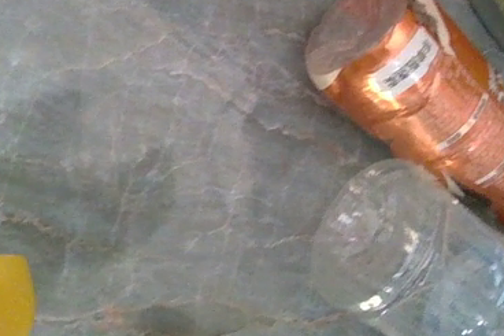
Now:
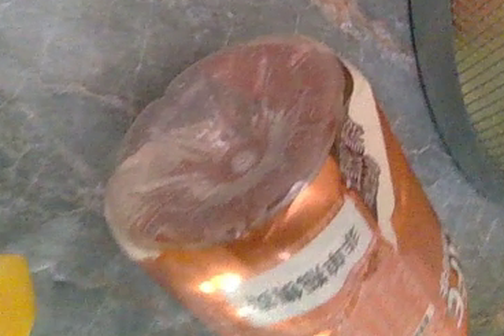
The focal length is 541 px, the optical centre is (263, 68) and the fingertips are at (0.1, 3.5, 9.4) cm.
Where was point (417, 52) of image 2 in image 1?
out of view
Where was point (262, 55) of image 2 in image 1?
out of view
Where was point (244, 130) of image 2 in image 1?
[366, 20]
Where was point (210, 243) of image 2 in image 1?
[361, 58]
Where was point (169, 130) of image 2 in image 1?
[329, 35]
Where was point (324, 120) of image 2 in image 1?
out of view
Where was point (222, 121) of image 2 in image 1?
[354, 22]
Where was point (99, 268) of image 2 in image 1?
[304, 127]
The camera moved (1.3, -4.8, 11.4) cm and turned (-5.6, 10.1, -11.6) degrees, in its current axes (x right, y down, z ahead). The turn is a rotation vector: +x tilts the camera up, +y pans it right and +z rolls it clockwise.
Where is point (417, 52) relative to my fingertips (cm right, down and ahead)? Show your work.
Same point in image 1: out of view, so can't triangulate
Depth: about 18.6 cm
Right of the camera = (x - centre x) * depth / focal length = (417 - 263) * 18.6 / 541 = 5.3 cm
Down from the camera = (y - centre y) * depth / focal length = (52 - 68) * 18.6 / 541 = -0.6 cm
Offset = (right, down, depth) - fingertips = (5.3, -0.6, 18.6) - (0.1, 3.5, 9.4) = (5.2, -4.1, 9.2) cm
Would closing now pinch that exact spot? no
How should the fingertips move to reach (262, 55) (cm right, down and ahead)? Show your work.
Same point in image 1: out of view, so can't triangulate
Depth: about 11.7 cm
Right of the camera = (x - centre x) * depth / focal length = (262 - 263) * 11.7 / 541 = 0.0 cm
Down from the camera = (y - centre y) * depth / focal length = (55 - 68) * 11.7 / 541 = -0.3 cm
Offset = (right, down, depth) - fingertips = (0.0, -0.3, 11.7) - (0.1, 3.5, 9.4) = (-0.1, -3.8, 2.3) cm
Would closing now pinch that exact spot? no
